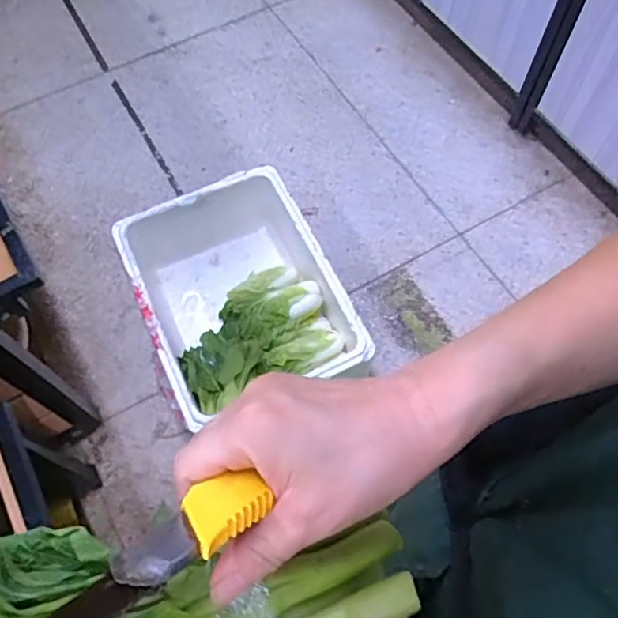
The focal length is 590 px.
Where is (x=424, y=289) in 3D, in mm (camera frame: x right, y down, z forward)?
(324, -54, 1639)

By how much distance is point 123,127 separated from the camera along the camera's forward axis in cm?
189.0

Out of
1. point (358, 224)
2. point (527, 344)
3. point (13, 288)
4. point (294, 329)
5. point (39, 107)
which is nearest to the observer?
point (527, 344)

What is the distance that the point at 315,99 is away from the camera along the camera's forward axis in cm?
196.9

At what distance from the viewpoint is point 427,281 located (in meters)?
1.658

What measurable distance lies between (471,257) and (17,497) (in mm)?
1316

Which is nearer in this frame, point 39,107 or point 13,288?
point 13,288

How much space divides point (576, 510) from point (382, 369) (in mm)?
1242

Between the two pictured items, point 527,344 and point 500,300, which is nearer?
point 527,344

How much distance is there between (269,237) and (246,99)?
600mm

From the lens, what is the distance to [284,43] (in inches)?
83.24

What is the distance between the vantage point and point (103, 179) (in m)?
1.809

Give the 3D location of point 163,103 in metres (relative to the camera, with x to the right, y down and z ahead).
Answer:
(-0.475, -0.672, 1.918)

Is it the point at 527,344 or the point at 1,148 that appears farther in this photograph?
the point at 1,148

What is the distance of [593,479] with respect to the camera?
288 millimetres

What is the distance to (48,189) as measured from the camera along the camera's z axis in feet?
5.841

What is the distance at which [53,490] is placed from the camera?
4.169 ft

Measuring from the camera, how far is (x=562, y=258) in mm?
1694

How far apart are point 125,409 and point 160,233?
1.500 feet

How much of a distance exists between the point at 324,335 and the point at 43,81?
1414 mm

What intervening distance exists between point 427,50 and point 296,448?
85.74 inches

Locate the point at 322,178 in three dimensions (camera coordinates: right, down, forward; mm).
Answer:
(40, -402, 1811)

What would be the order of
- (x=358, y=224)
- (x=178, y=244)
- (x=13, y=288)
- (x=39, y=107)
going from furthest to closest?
(x=39, y=107) → (x=358, y=224) → (x=178, y=244) → (x=13, y=288)
